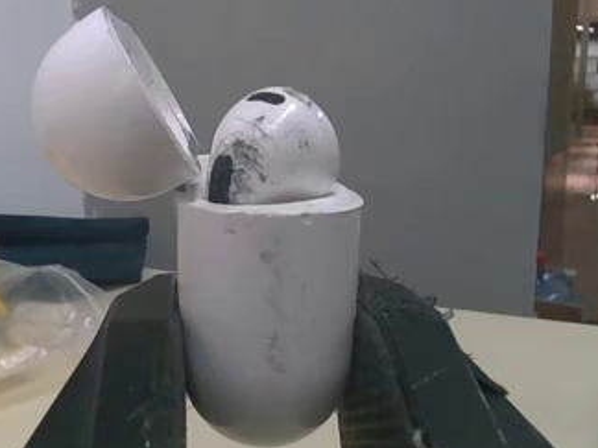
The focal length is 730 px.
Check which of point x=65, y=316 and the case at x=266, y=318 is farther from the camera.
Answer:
point x=65, y=316
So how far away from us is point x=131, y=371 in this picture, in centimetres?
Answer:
7.1
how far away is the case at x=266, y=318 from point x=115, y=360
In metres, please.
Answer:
0.016
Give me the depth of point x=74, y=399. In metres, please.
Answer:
0.069
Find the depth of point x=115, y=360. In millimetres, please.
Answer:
73
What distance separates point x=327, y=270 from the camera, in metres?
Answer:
0.077
